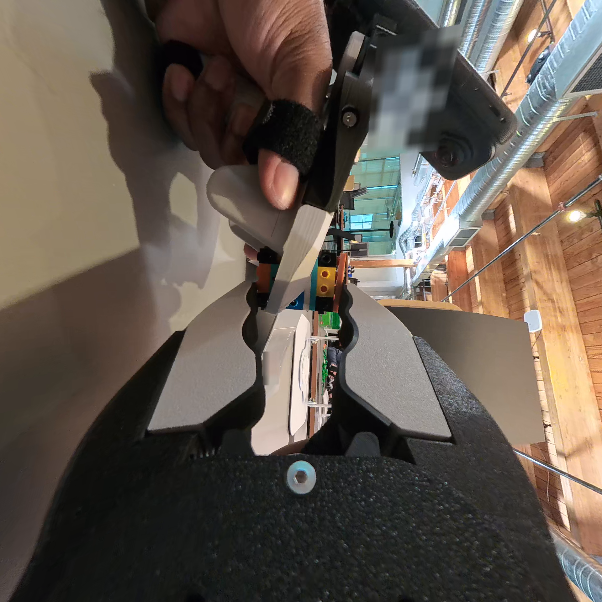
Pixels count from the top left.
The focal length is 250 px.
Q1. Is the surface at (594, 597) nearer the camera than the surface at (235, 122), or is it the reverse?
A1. the surface at (235, 122)

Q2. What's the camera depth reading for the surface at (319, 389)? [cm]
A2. 184.0 cm

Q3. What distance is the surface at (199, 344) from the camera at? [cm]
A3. 8.6 cm

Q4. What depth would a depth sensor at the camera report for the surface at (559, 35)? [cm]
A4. 276.1 cm

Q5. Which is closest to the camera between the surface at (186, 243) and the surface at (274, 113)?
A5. the surface at (274, 113)

